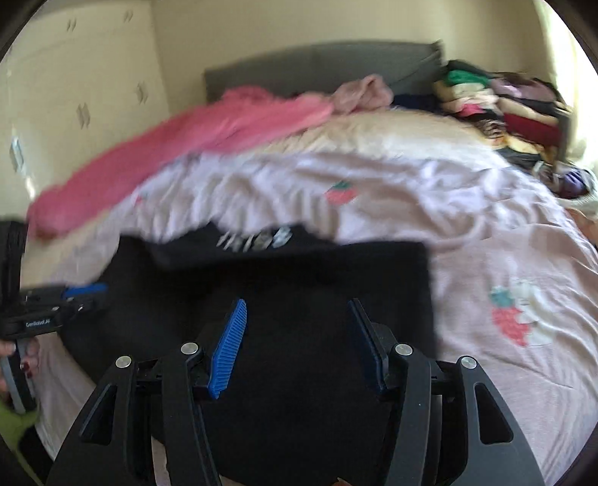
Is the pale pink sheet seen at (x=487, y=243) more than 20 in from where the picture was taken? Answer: No
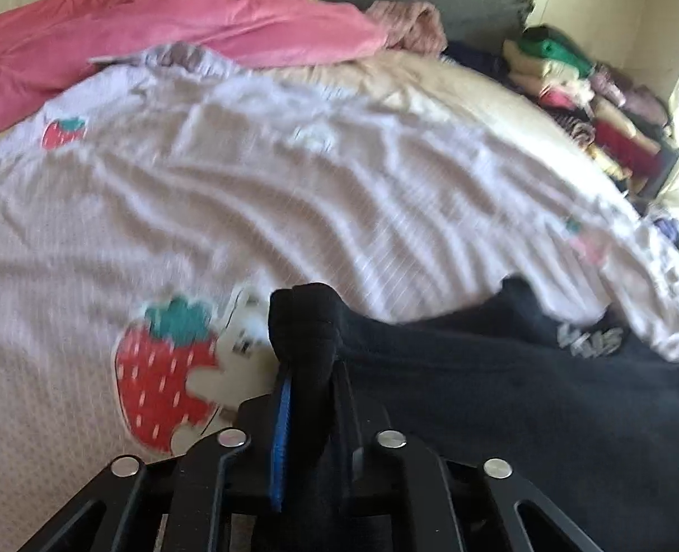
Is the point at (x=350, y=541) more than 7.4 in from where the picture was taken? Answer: No
